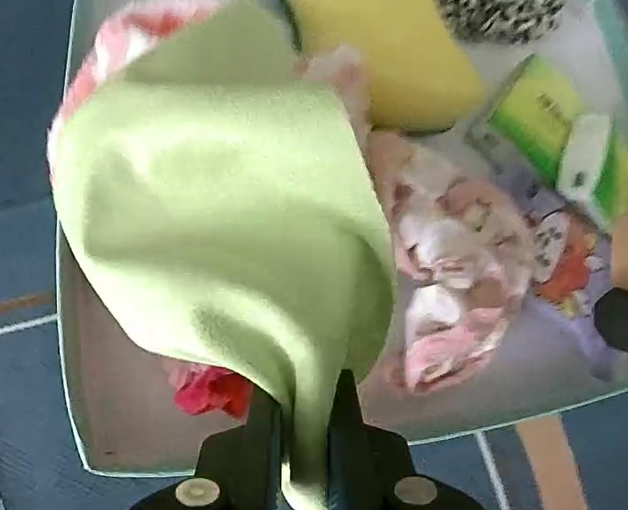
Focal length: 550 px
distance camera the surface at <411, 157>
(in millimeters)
Maybe 190 mm.
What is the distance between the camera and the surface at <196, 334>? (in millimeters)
It's 111 mm away.
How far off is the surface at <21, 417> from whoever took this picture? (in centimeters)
I'd say 16.3 cm.
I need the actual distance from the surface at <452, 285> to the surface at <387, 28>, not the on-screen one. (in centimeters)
9.9 cm or so.
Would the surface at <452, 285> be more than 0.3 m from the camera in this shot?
No
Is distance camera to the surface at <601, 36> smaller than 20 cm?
No
